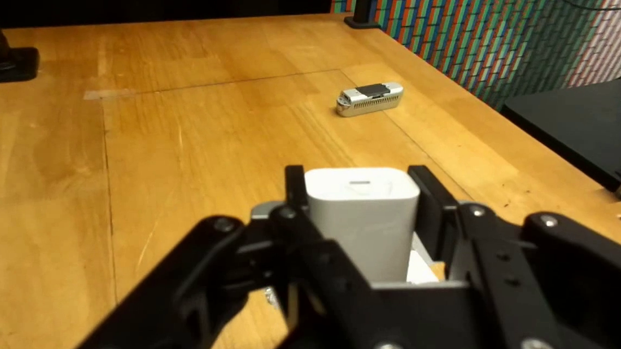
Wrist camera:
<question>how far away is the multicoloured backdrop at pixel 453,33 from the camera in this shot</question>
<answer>approximately 109.1cm</answer>
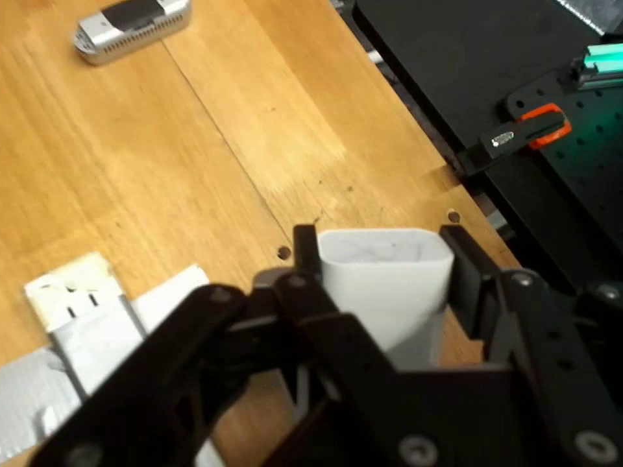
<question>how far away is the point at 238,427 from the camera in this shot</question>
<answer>approximately 28.3cm</answer>
